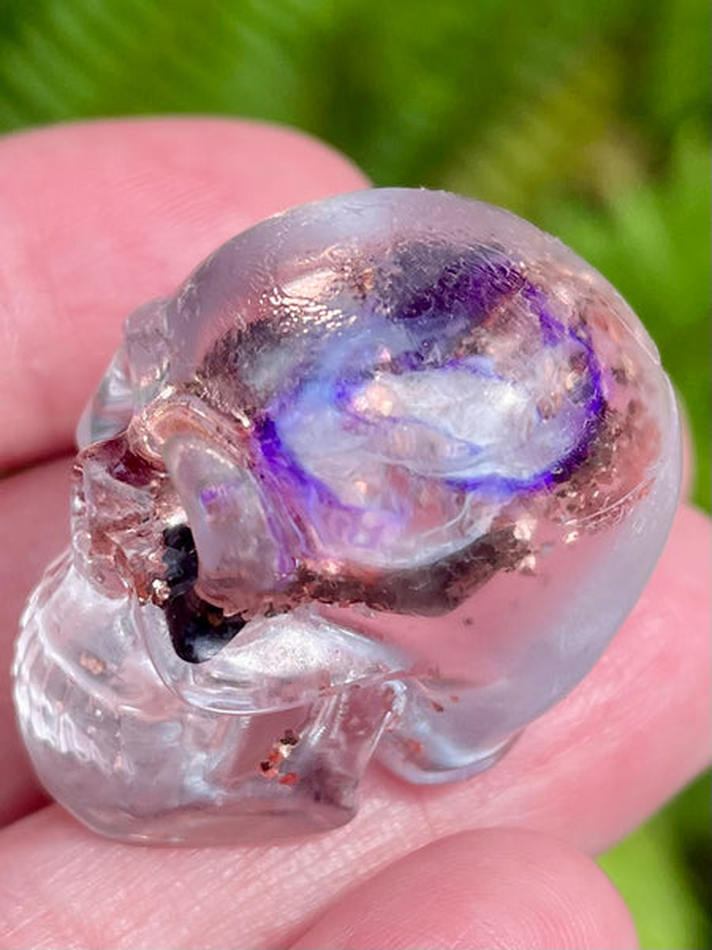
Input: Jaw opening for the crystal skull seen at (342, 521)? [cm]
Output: 2.7
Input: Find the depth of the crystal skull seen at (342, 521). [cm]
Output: 8.1
